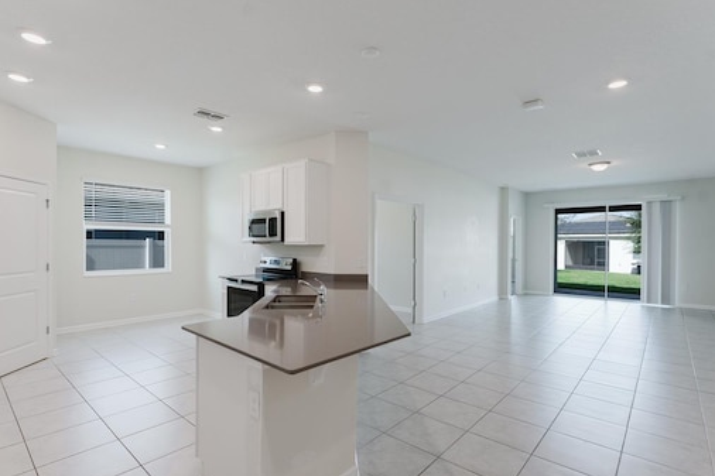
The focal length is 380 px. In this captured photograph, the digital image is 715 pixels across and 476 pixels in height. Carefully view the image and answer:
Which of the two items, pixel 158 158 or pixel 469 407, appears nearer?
pixel 469 407

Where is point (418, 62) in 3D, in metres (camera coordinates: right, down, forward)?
(0.46, -1.30, 2.83)

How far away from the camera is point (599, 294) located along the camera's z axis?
399 inches

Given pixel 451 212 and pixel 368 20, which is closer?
pixel 368 20

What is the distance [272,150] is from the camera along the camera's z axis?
5377 mm

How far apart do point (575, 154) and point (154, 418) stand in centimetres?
618

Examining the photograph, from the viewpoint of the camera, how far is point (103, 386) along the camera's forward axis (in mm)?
3469

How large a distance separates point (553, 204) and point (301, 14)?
9.20m

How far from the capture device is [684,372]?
13.3 ft

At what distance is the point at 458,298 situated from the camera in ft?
23.8

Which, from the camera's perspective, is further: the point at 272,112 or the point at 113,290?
the point at 113,290

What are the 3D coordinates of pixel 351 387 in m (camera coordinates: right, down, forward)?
(-0.04, 0.87, 2.19)

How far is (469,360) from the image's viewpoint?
434 cm

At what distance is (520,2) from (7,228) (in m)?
4.94

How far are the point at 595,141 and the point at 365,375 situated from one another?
13.7ft

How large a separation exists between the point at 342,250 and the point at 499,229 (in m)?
5.71

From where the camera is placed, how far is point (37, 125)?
4125 millimetres

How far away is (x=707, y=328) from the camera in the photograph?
19.8 feet

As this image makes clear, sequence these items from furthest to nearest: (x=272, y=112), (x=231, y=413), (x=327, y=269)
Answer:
(x=327, y=269) → (x=272, y=112) → (x=231, y=413)

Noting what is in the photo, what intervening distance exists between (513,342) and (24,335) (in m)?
5.82

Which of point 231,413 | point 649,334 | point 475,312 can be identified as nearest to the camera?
point 231,413

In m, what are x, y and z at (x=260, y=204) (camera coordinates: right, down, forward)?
(-1.32, -0.46, 5.10)

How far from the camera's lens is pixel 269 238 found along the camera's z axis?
4.77m
